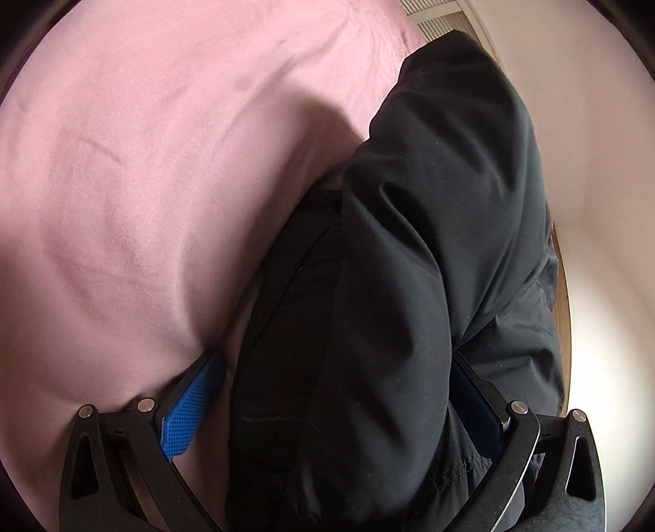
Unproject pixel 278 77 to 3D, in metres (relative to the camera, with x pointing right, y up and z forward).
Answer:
(-0.023, 0.083, 0.078)

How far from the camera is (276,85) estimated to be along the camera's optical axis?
0.261ft

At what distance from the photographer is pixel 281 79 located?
79 millimetres

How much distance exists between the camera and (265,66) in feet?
0.23

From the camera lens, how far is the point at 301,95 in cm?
9.4

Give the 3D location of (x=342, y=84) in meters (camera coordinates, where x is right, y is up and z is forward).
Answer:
(0.006, 0.122, 0.124)

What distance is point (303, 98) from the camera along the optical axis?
0.316 feet

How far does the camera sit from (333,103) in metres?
0.12

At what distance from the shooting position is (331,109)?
11.6cm

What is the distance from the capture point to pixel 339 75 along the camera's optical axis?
12.2 centimetres

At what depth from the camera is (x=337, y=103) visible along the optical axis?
12.0 cm
